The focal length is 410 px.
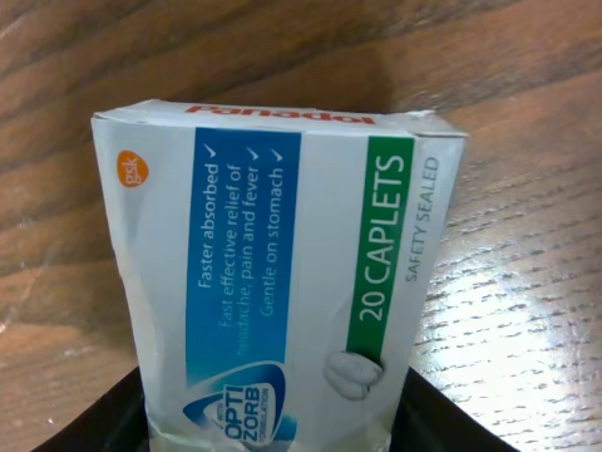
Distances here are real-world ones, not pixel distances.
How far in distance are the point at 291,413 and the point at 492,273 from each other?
5.3 cm

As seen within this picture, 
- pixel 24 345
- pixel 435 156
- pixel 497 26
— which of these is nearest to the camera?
pixel 435 156

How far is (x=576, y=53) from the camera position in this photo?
0.251ft

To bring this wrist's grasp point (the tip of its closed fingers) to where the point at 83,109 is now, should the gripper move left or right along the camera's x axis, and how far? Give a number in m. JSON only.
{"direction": "left", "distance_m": 0.038}

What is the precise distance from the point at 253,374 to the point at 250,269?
1.7 centimetres

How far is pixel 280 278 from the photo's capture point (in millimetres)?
58

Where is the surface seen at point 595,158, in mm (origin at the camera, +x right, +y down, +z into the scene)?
(55, -13, 82)

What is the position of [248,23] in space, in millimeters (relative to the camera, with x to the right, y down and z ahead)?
(-10, -40, 79)

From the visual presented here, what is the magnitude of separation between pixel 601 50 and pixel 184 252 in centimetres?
8.0

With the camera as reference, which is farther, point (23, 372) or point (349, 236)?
point (23, 372)

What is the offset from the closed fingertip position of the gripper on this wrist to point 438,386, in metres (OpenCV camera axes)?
(0.042, 0.004, 0.004)

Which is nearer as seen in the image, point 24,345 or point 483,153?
point 483,153

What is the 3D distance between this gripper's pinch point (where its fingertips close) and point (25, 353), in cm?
7.0

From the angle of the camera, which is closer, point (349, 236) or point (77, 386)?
point (349, 236)

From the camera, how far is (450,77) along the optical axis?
0.260ft

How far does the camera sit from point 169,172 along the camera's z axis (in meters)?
0.053

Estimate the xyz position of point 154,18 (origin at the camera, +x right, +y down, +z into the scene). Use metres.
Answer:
(-0.030, -0.042, 0.080)

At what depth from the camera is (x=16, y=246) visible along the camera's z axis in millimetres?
99

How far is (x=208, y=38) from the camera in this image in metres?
0.080

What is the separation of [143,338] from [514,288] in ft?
0.247

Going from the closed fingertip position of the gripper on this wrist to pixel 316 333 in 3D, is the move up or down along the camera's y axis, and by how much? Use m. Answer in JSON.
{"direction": "up", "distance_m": 0.018}

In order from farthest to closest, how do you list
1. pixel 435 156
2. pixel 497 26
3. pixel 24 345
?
pixel 24 345 → pixel 497 26 → pixel 435 156

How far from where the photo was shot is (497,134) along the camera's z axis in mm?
82

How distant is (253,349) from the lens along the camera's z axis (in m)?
0.061

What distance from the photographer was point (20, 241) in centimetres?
9.8

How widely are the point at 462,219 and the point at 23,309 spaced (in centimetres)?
11.3

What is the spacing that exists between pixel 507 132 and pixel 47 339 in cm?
12.3
